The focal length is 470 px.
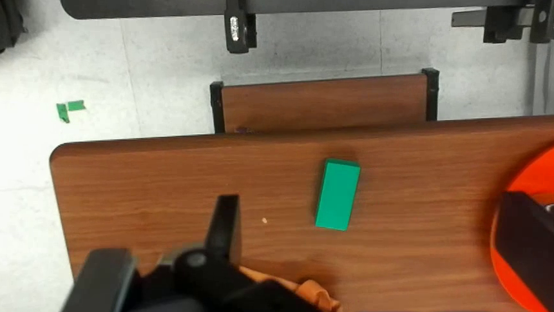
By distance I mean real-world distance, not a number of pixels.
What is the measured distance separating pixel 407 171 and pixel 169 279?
34.1 centimetres

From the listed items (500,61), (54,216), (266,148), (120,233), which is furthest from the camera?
(54,216)

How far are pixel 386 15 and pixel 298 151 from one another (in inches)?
30.31

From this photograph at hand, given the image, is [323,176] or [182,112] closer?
[323,176]

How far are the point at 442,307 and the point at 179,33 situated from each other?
878 mm

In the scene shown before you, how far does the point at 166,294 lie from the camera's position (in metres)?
0.111

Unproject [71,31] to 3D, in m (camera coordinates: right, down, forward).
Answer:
(-0.479, -0.291, 1.120)

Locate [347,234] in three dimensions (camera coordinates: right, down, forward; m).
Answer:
(0.067, 0.074, 0.444)

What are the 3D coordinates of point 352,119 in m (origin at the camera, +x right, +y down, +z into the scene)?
(0.175, -0.084, 1.087)

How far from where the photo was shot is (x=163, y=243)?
0.456 meters

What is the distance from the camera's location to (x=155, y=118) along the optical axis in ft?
3.873

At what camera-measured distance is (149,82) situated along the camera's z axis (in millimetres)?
1152

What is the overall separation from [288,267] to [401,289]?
0.112 meters

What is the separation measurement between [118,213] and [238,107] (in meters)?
0.676

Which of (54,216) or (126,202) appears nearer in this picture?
(126,202)

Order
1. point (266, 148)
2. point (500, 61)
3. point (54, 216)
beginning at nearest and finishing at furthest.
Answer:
point (266, 148), point (500, 61), point (54, 216)

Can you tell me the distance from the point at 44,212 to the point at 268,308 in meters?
1.341

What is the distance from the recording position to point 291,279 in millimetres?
461

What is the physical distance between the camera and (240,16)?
39.7cm

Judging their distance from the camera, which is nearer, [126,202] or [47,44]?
[126,202]

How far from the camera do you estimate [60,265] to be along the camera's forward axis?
4.346ft

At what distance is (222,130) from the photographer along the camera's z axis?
1129 millimetres

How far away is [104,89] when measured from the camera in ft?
3.813
